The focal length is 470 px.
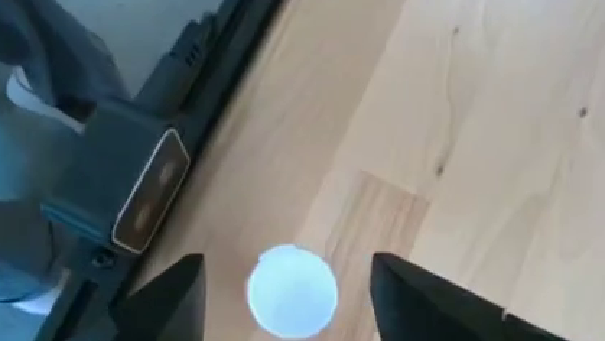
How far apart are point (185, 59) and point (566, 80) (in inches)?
7.19

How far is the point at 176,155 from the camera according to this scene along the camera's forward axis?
168 mm

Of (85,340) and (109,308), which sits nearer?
(85,340)

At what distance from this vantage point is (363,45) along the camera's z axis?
23.2 cm

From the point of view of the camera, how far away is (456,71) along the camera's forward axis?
9.27 inches

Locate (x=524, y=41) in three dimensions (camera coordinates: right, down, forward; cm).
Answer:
(10.6, -6.2, 24.5)

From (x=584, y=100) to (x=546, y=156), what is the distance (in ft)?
0.117

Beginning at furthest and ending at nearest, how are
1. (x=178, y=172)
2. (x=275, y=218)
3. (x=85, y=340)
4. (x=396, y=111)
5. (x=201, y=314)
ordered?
(x=396, y=111), (x=275, y=218), (x=178, y=172), (x=201, y=314), (x=85, y=340)

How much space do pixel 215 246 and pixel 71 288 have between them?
0.204 ft

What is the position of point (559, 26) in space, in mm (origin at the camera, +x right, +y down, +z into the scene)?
(124, -70, 250)

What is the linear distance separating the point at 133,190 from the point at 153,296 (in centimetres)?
7.2

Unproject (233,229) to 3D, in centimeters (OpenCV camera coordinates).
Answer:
(-3.0, 2.5, 20.2)

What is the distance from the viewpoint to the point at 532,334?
0.232 ft

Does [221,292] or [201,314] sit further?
[221,292]

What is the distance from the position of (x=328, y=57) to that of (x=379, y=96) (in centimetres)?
3.0

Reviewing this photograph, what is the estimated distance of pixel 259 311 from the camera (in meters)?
0.135

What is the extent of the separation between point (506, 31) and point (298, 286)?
0.582 ft

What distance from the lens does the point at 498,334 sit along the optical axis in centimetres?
7.0

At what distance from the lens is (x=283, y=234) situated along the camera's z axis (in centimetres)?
20.4

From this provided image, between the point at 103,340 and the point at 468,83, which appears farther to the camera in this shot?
the point at 468,83

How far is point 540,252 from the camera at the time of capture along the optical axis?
0.220 meters

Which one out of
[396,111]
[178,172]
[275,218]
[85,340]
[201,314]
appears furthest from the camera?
[396,111]

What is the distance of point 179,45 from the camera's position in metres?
0.172
